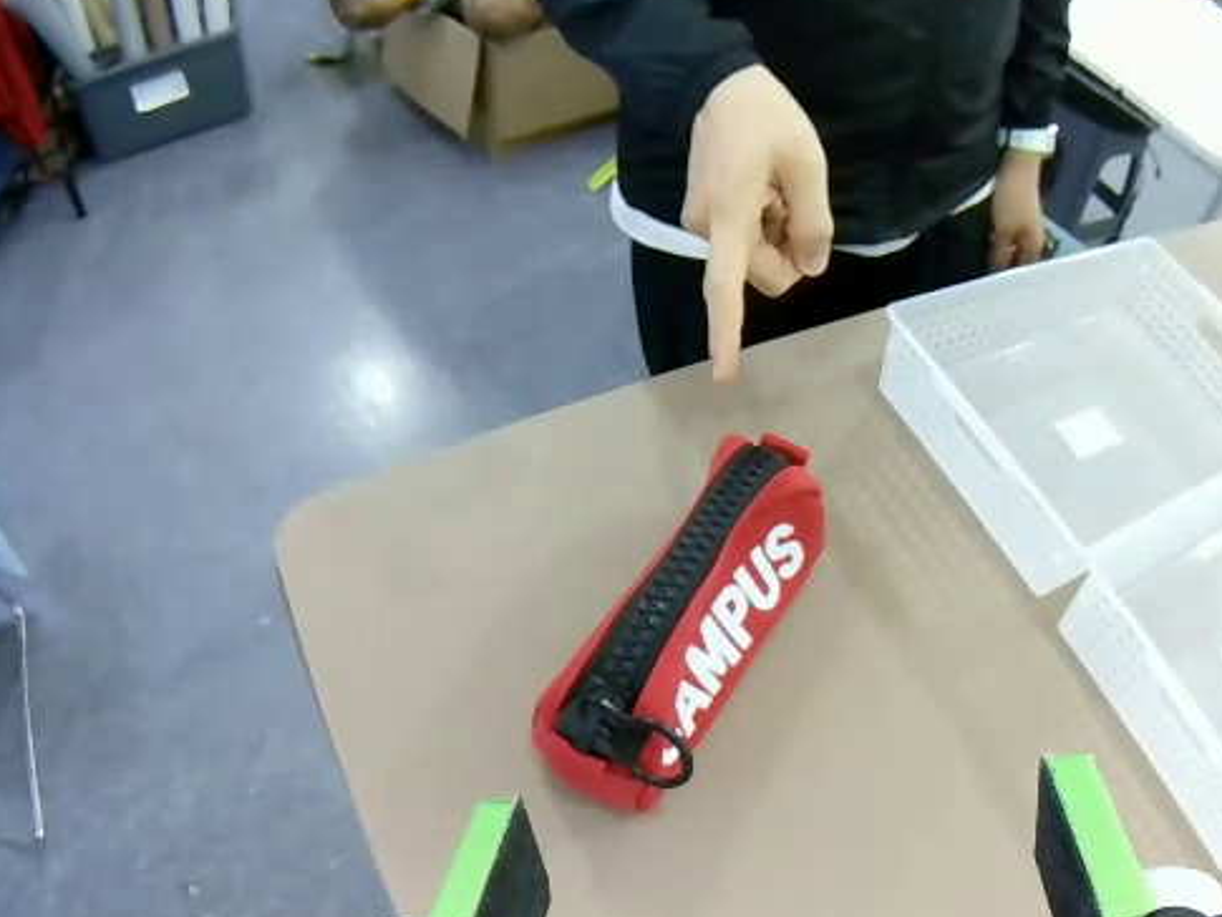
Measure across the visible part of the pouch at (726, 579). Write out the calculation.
Physical size ≈ 21.4 cm
Endpoints: (577, 789), (810, 463)
Size in the image = sqrt((810 - 577)^2 + (789 - 463)^2) = 401 px
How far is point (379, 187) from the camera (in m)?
2.108
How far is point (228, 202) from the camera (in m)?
2.045
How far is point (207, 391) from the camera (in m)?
1.703
